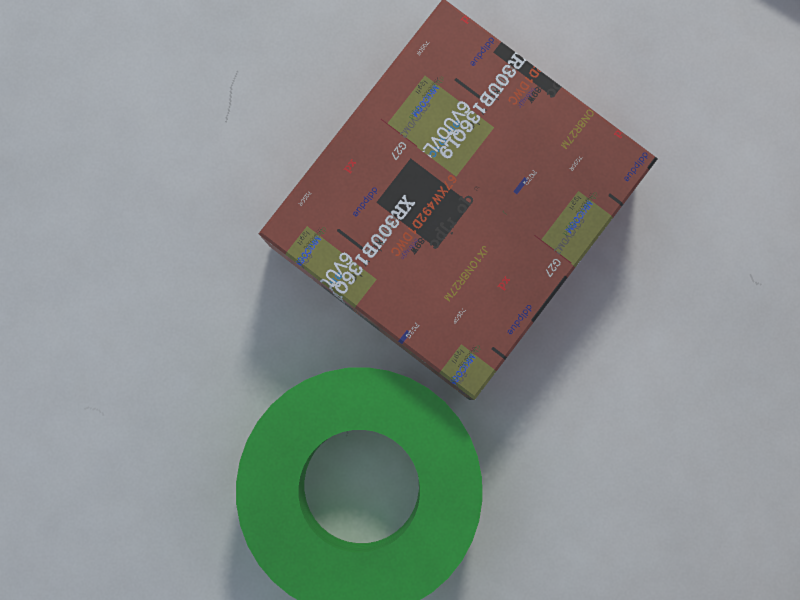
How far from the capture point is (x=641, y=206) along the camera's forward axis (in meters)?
0.323

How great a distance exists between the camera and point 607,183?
0.295 m

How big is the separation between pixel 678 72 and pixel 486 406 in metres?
0.111

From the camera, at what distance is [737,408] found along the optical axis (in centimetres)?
31.8

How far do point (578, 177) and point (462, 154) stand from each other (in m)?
0.031

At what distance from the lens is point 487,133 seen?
296 millimetres

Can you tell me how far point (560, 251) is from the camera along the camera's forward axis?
0.294 metres

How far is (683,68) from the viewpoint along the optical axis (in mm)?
326

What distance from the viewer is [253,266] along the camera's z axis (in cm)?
32.1

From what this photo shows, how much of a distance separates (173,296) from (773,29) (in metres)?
0.189

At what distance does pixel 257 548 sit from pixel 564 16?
173 mm

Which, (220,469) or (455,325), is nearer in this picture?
(455,325)

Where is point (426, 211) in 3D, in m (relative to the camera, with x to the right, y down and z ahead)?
(0.007, -0.023, 0.295)

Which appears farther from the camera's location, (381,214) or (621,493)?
(621,493)

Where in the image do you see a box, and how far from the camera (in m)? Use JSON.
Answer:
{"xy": [457, 199], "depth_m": 0.295}

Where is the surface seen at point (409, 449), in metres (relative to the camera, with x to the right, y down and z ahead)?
(0.002, 0.039, 0.298)

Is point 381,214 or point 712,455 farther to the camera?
point 712,455

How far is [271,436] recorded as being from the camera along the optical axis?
29.8cm
